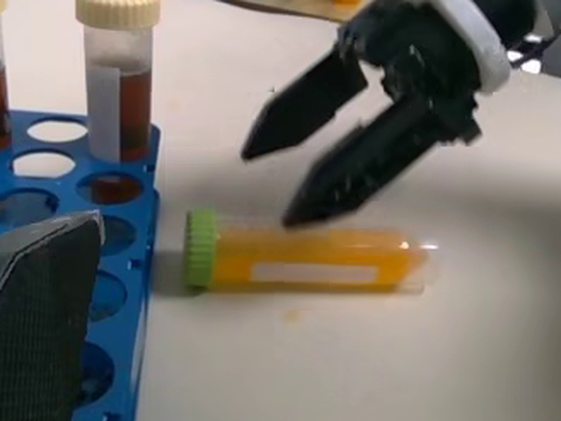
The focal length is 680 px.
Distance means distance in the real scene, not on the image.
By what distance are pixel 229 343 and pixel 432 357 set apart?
85 millimetres

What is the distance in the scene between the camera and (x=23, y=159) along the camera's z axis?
0.312 meters

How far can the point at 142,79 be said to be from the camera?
0.956ft

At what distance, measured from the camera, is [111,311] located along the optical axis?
0.752ft

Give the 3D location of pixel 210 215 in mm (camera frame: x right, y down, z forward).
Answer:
(-31, 2, 301)

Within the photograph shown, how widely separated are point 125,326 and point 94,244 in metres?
0.123

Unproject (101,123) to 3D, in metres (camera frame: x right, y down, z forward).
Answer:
(-0.079, -0.039, 0.295)

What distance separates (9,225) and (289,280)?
0.122 metres

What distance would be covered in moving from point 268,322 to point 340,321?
3.2cm

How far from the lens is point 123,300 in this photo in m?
0.230

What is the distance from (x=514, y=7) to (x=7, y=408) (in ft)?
0.833

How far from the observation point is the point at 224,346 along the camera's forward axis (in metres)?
0.273

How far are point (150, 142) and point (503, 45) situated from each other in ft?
0.542

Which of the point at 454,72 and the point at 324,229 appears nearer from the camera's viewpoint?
the point at 454,72

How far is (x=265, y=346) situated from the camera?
0.275m

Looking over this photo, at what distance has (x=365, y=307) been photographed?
0.304 metres

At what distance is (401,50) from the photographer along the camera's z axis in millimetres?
265

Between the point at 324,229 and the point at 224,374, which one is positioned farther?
the point at 324,229

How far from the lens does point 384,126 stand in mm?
271

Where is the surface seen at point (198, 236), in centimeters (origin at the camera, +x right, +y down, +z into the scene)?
(-3.6, 1.1, 29.5)
